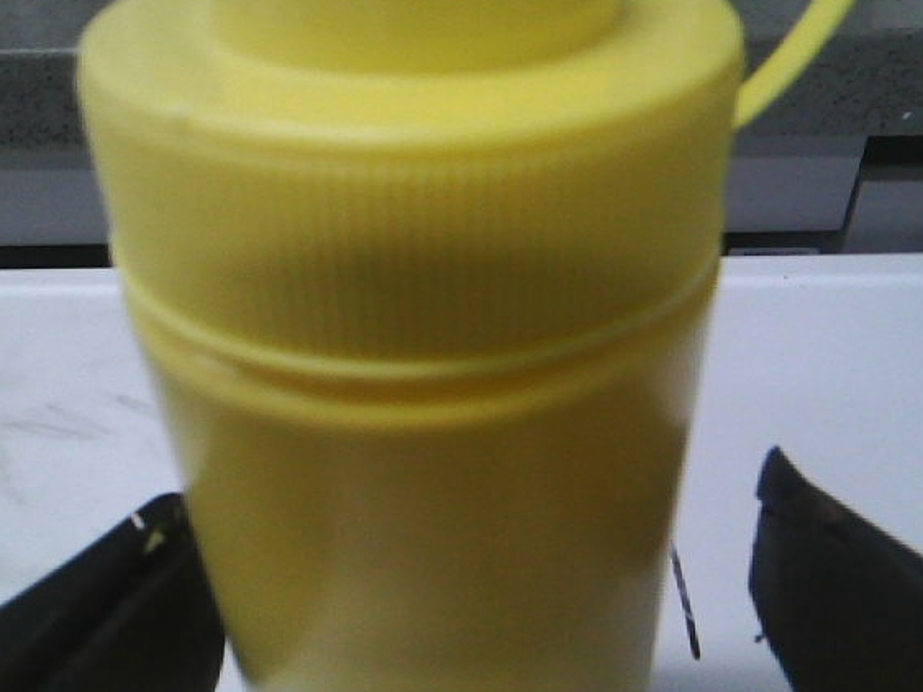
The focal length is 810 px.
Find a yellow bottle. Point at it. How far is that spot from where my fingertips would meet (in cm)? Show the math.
Where the fingertips would meet: pixel (484, 545), depth ≈ 11.7 cm
Yellow bottle: pixel (412, 182), depth ≈ 5.8 cm
Ahead = object depth - fingertip depth = 5.8 - 11.7 = -5.9 cm
Right of the fingertips ≈ -0.7 cm
Down from the fingertips ≈ -4.2 cm
Total distance = sqrt(ahead^2 + right^2 + down^2) = sqrt((-5.9)^2 + (-0.7)^2 + (-4.2)^2) = 7.3 cm
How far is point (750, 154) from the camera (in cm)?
33.2
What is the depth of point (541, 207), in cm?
6.3
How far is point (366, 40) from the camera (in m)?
0.063
